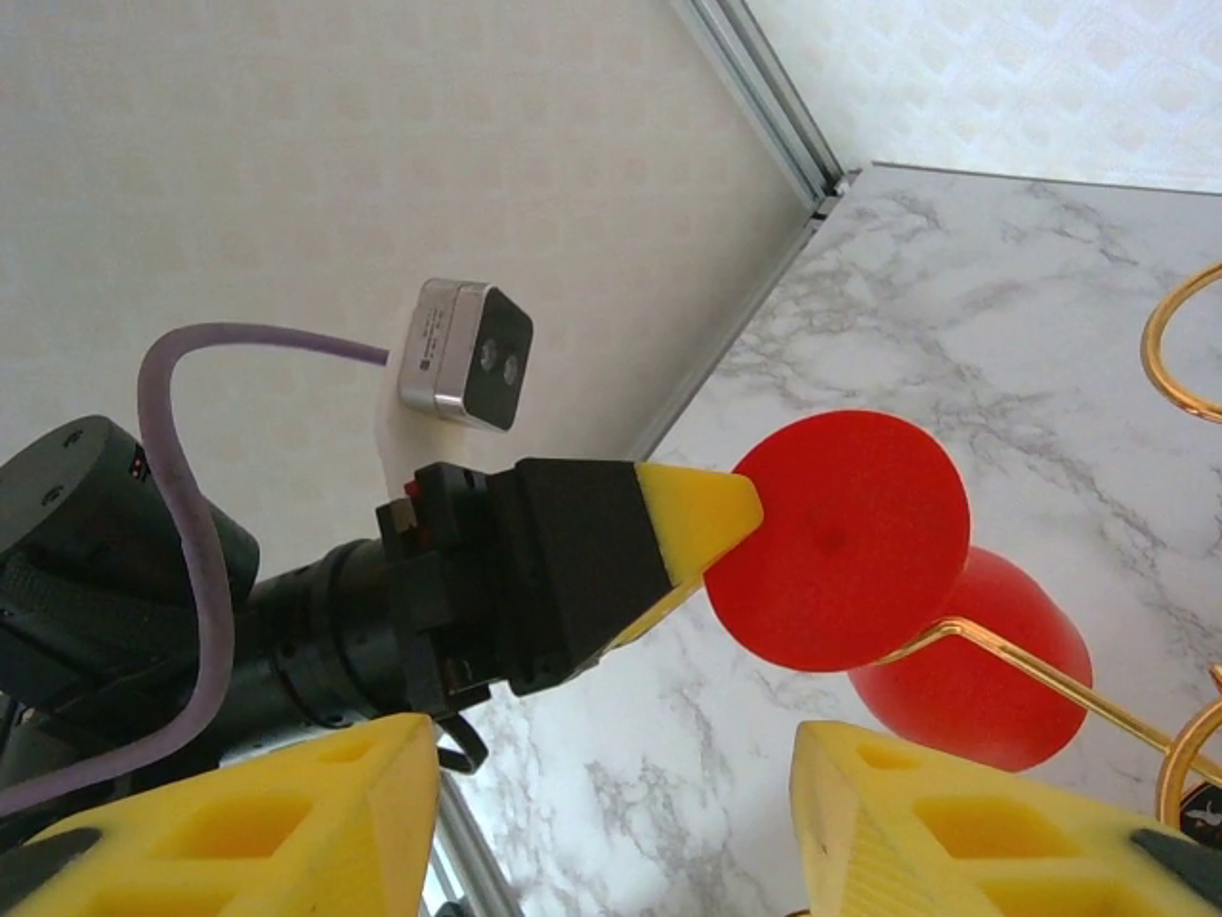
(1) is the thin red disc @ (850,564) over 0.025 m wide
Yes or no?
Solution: yes
